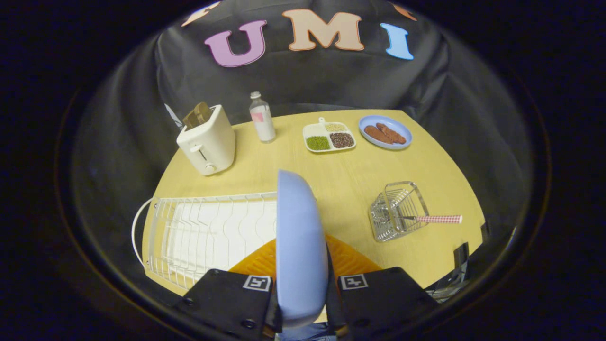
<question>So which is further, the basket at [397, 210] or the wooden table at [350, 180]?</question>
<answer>That's the wooden table.</answer>
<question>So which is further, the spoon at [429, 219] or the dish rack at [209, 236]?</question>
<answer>That's the dish rack.</answer>
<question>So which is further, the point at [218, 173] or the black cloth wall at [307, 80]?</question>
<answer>That's the black cloth wall at [307, 80].</answer>
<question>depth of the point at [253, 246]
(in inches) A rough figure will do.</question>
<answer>11 inches.</answer>
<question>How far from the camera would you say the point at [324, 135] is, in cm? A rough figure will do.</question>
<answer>The depth is 50 centimetres.</answer>
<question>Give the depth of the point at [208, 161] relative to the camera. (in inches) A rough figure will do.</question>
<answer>I'd say 15 inches.</answer>
